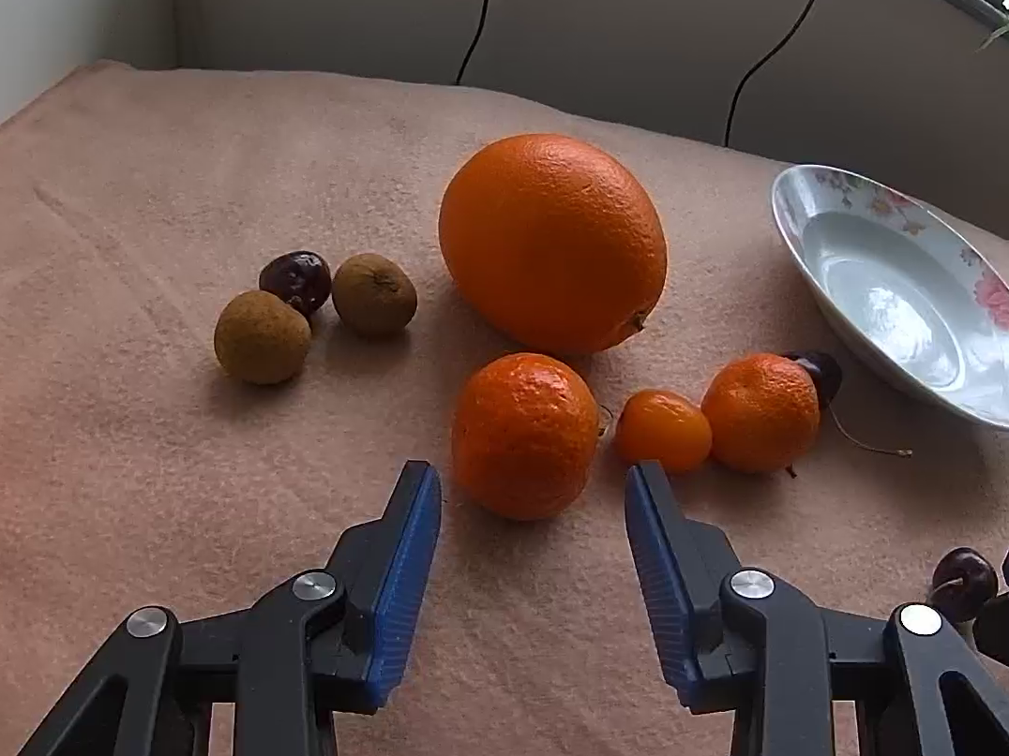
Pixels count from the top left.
When pixel columns are numbered from the left, which object has the smaller column index, the dark fruit at pixel (297,278) or the big orange at pixel (552,241)?
The dark fruit

Turn the photo upside down with a half-turn. Is the dark fruit at pixel (297,278) then to the left or right of the big orange at pixel (552,241)?
Right

Want the floral plate at pixel (901,287) closer to the image centre? Push it from which side, left or right?
Right

